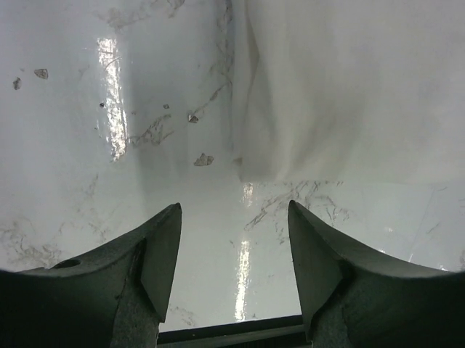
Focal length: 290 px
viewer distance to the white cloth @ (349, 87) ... 0.149 meters
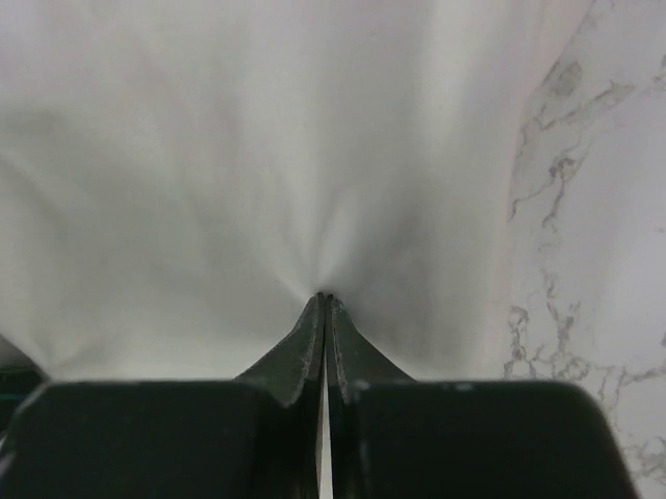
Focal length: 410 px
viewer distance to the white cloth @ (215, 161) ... 0.152 meters
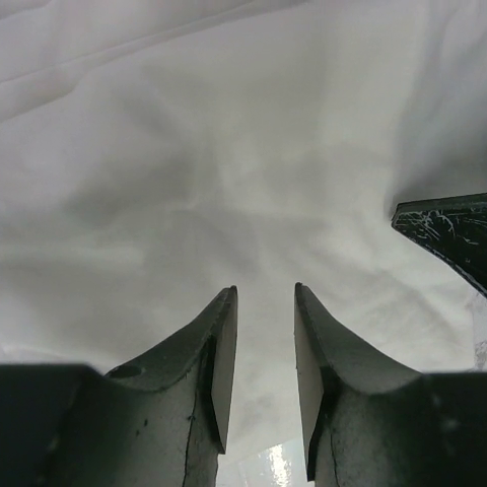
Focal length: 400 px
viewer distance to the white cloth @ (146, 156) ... 0.161 meters
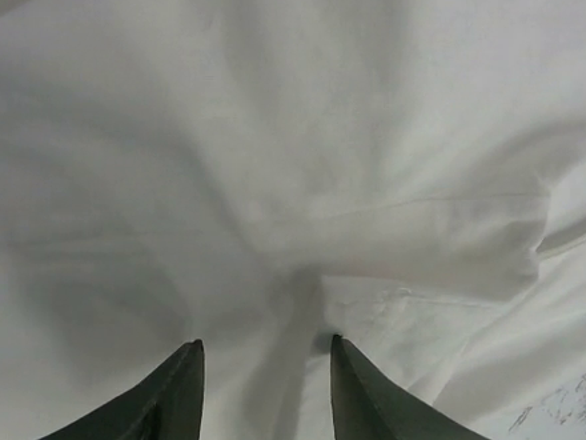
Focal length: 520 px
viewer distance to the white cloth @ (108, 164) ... 0.134 meters
